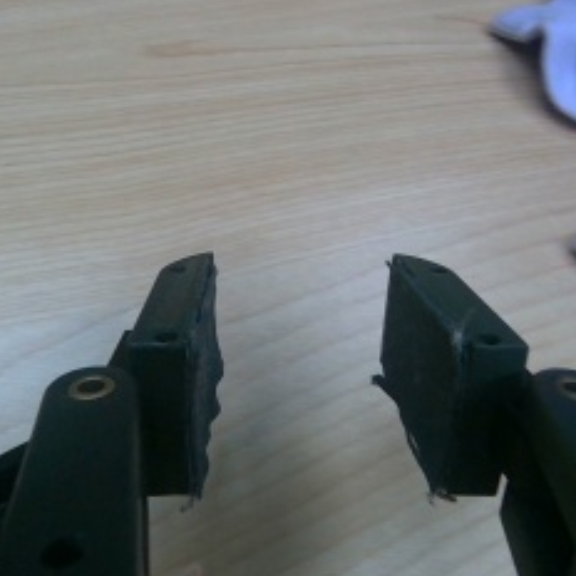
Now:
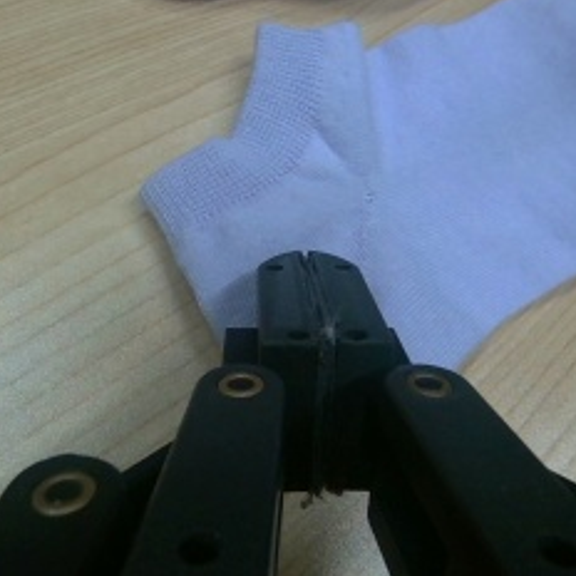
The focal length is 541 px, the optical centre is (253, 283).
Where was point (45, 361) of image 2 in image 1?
hidden
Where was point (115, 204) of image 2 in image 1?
[534, 282]
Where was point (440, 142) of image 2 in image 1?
out of view
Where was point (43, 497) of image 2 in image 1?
on the gripper
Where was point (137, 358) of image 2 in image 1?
hidden
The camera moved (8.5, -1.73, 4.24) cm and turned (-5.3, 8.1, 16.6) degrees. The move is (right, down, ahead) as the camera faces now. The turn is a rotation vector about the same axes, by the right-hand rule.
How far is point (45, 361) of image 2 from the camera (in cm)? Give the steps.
Match in image 1: hidden, so can't triangulate
Depth ≈ 10.5 cm
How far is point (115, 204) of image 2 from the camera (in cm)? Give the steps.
Match in image 1: (534, 282)
Lens distortion: small
Without the rotation = (534, 282) rotated by (5.3, -8.1, -16.6) degrees = (428, 168)
Parallax in x = 428 − 115 = 313 px
Pixels from centre = 428 − 253 = 175 px
Depth = (focal length × move right − pixels from centre × move ahead) / parallax = (541 × 8.5 − 175 × 4.24) / 313 = (4598.5 − 742) / 313 = 3856.5 / 313 = 12.3 cm
